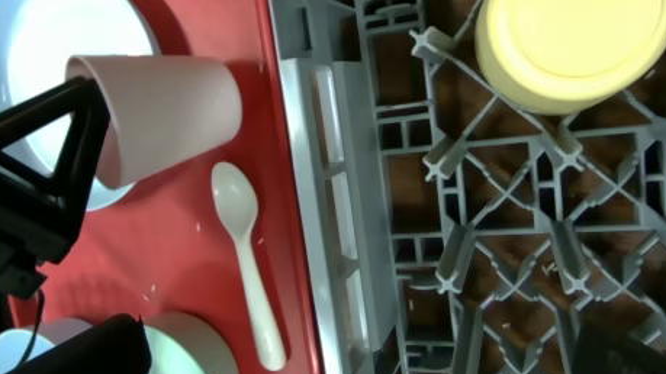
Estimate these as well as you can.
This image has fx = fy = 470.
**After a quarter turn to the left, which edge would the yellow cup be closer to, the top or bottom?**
top

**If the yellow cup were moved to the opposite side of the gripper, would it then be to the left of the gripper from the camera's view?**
yes

